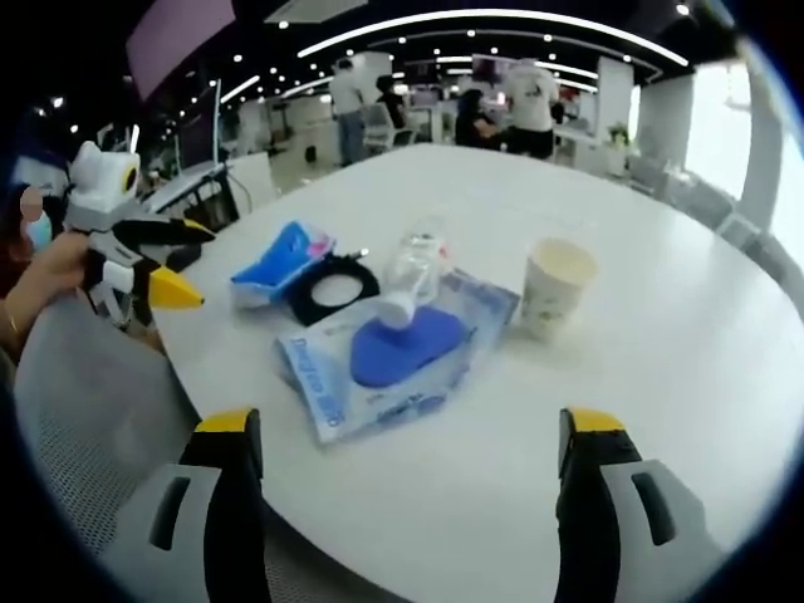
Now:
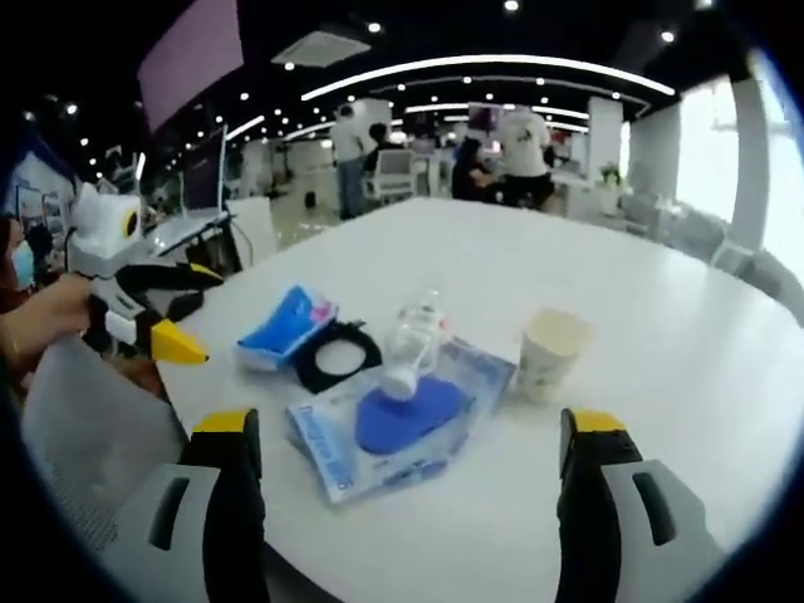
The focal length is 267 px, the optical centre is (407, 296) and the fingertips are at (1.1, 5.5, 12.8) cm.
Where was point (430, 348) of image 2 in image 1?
[430, 276]
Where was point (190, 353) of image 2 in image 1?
[186, 296]
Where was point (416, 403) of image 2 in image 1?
[413, 333]
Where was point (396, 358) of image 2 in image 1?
[394, 286]
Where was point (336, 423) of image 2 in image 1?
[329, 355]
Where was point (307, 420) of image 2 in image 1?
[299, 352]
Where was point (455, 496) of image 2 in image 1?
[454, 436]
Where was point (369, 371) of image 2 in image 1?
[366, 301]
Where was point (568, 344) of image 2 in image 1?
[575, 272]
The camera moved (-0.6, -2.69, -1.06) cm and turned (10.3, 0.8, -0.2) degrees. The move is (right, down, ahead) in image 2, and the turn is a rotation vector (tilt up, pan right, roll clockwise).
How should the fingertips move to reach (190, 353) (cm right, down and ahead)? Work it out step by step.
Match in image 1: (186, 296)
Lens distortion: too large to triangulate
Estimated depth ≈ 14.1 cm
Right of the camera ≈ -15.5 cm
Down from the camera ≈ 4.1 cm
From the fingertips = (right, down, depth) − fingertips = (-15.5, 4.1, 14.1) − (1.1, 5.5, 12.8) = (-16.6, -1.4, 1.3) cm
Between the fingers? no
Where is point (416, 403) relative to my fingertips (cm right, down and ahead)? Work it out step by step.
Match in image 1: (413, 333)
Lens distortion: too large to triangulate
Estimated depth ≈ 24.2 cm
Right of the camera ≈ 0.9 cm
Down from the camera ≈ 10.3 cm
From the fingertips = (right, down, depth) − fingertips = (0.9, 10.3, 24.2) − (1.1, 5.5, 12.8) = (-0.2, 4.8, 11.4) cm
Between the fingers? no
